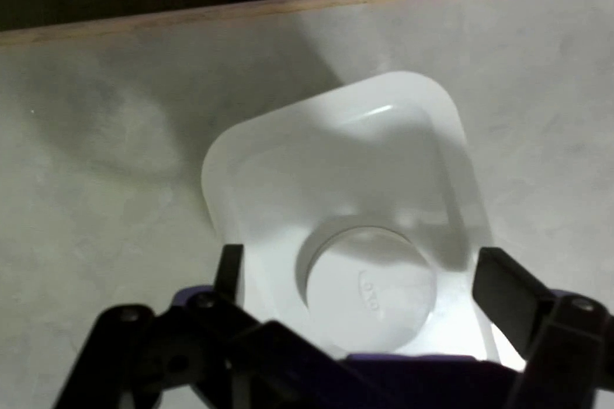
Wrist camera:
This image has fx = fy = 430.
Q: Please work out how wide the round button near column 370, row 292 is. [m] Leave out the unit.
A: 0.051
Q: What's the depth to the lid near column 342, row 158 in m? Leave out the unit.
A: 0.172
